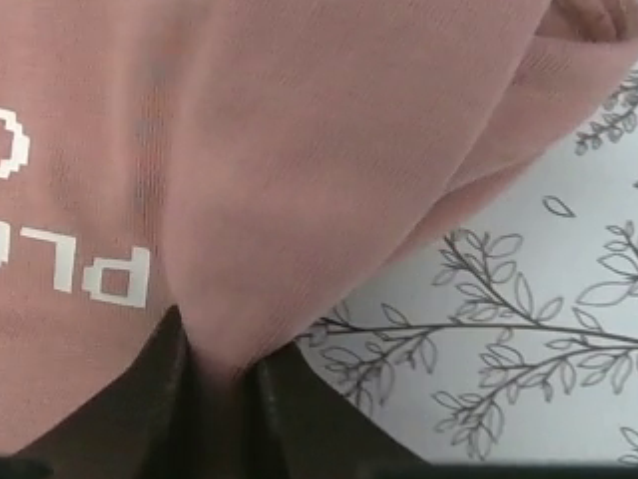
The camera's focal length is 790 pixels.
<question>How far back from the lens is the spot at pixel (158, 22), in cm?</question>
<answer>It's 12.6 cm away.</answer>
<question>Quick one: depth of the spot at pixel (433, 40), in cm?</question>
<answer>12.1 cm or so.</answer>
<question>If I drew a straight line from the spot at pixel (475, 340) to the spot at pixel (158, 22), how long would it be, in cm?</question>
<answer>8.2 cm or so.</answer>
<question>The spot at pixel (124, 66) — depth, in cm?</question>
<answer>The camera is 13.0 cm from the spot at pixel (124, 66).</answer>
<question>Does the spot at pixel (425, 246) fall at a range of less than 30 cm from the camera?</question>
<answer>yes</answer>
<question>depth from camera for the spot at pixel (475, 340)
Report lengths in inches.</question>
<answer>6.0 in.</answer>
